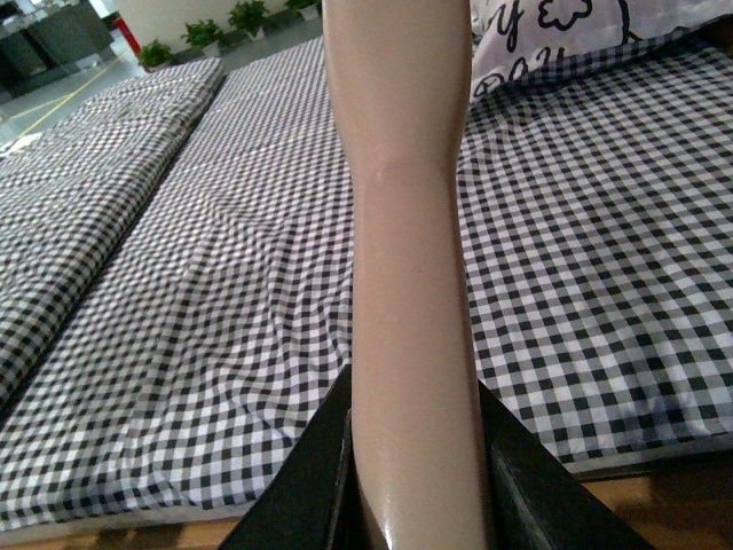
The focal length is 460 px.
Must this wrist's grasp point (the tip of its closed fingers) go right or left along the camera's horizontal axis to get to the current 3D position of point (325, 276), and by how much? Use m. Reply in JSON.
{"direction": "left", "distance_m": 0.060}

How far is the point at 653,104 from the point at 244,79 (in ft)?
3.870

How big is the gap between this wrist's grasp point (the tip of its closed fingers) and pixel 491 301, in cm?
38.3

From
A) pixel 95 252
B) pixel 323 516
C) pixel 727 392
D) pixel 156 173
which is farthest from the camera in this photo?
pixel 156 173

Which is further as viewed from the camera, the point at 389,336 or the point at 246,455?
the point at 246,455

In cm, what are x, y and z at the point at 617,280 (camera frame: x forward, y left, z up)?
(43.2, -23.9, 0.0)

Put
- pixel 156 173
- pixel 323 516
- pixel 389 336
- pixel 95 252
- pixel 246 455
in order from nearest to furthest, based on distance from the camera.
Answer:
pixel 323 516 → pixel 389 336 → pixel 246 455 → pixel 95 252 → pixel 156 173

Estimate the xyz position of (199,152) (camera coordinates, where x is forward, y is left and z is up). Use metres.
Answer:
(1.064, 0.390, 0.299)

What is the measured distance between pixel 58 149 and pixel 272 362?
3.462ft

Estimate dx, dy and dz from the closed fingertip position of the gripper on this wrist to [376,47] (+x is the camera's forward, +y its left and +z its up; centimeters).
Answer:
(1.1, 0.5, 8.0)

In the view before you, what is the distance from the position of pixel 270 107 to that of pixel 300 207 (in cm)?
52.8

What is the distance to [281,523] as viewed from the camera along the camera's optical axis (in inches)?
2.41

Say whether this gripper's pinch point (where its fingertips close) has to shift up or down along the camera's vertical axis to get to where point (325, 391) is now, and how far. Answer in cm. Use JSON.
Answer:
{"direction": "down", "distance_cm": 8.9}

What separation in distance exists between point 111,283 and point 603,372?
0.729 meters

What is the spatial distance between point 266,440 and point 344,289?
195mm

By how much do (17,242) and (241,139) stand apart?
1.596ft

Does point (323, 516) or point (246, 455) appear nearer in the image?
point (323, 516)

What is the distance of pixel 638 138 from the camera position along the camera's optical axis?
562mm

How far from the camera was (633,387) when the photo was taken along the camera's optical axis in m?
0.363

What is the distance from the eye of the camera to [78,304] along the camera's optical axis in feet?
2.418

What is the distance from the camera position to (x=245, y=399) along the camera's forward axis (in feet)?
1.546

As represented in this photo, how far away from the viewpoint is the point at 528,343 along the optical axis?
0.418m

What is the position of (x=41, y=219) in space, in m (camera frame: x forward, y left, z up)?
(0.871, 0.626, 0.118)

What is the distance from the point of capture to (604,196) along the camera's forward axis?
513 mm

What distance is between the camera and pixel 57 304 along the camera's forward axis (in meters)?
0.692

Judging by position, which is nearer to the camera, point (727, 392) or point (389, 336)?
point (389, 336)

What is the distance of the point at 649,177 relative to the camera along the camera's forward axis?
50.9 centimetres
